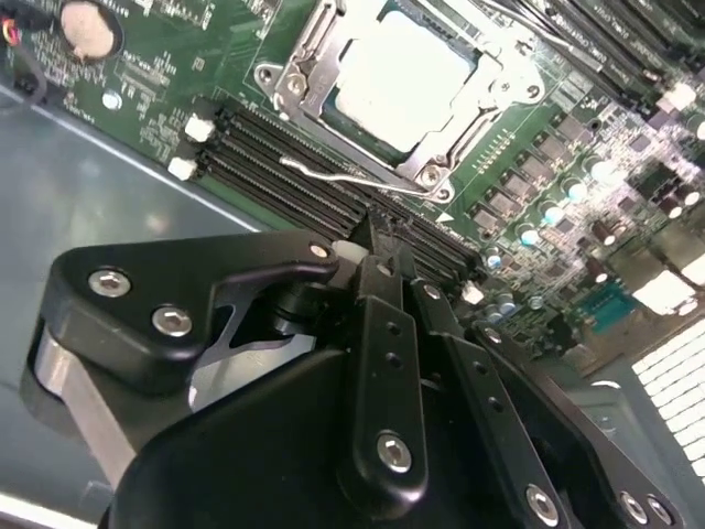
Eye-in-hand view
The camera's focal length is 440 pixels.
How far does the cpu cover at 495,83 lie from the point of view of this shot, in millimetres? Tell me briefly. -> 170 millimeters, roughly.
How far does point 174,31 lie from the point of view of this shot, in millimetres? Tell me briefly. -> 171 millimeters, roughly.
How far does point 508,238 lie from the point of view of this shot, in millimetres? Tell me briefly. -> 215 millimeters, roughly.
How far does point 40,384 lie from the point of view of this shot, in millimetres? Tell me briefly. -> 74 millimeters, roughly.
